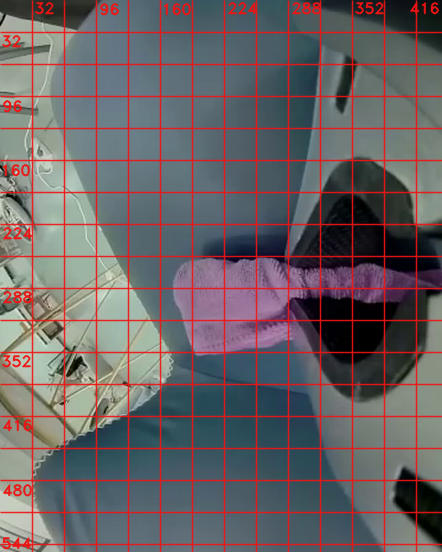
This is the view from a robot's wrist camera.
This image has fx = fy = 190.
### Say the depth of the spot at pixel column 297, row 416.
Approximately 15.5cm.

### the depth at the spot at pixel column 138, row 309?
Approximately 104.2cm.

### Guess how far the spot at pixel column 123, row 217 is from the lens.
Approximately 14.8cm.

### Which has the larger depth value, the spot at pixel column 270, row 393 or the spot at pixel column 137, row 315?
The spot at pixel column 137, row 315.

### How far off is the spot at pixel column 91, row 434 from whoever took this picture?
Approximately 13.8cm.

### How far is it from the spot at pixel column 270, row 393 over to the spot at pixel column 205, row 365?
Approximately 8.1cm.

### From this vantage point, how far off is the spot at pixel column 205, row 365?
Approximately 20.9cm.

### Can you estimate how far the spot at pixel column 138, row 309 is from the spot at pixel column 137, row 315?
Approximately 7.8cm.

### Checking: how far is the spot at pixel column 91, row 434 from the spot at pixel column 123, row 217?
Approximately 24.1cm.

